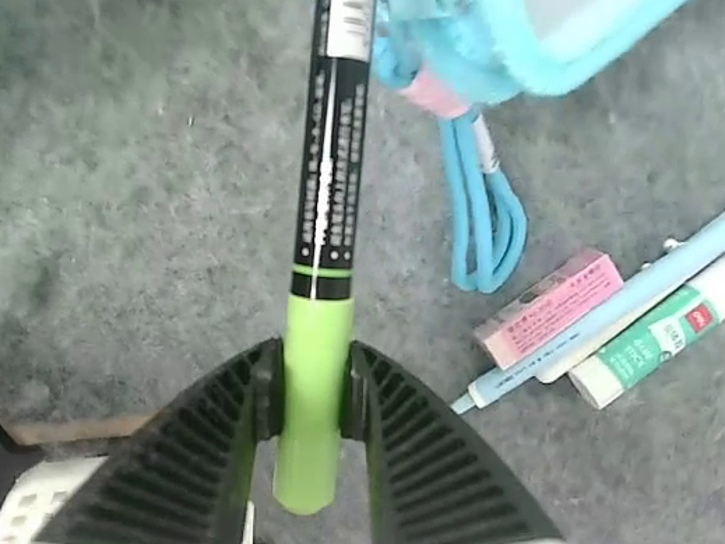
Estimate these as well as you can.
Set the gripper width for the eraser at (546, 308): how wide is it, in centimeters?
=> About 2.0 cm
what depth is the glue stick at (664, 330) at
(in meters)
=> About 0.250 m
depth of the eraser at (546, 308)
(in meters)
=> About 0.244 m
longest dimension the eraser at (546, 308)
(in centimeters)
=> About 6.1 cm
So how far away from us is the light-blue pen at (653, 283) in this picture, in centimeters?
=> About 25.2 cm
